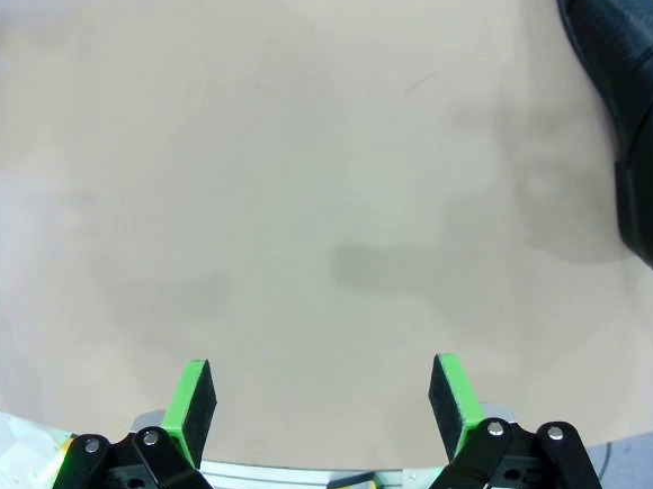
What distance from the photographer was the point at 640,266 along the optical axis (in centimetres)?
25.6

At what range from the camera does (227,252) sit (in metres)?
0.316

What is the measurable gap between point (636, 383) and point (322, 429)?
289 millimetres

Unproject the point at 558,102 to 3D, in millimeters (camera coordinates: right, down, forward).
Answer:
(166, -101, 247)

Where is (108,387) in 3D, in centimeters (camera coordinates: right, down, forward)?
(-23.1, 15.2, 37.4)

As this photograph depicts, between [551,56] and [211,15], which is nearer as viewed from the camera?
[551,56]

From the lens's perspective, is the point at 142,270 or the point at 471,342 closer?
the point at 471,342

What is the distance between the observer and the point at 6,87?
0.328 metres

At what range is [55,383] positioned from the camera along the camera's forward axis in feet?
1.295

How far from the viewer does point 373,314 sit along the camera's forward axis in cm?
30.4

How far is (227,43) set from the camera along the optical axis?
0.282m

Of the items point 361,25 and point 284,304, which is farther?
point 284,304

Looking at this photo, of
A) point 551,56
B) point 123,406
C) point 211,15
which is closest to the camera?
point 551,56

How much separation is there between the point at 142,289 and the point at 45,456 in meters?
0.564

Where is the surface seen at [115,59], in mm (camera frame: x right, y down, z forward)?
(-184, -164, 300)

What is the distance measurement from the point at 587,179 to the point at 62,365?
21.29 inches

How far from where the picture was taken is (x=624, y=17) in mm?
178

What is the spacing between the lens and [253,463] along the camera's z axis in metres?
0.357

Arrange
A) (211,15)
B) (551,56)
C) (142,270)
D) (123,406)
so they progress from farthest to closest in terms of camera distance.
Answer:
(123,406) > (142,270) > (211,15) > (551,56)

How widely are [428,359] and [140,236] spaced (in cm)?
25.9

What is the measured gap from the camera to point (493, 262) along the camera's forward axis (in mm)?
280

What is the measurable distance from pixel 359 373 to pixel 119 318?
0.748 ft

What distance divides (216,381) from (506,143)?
0.307 m
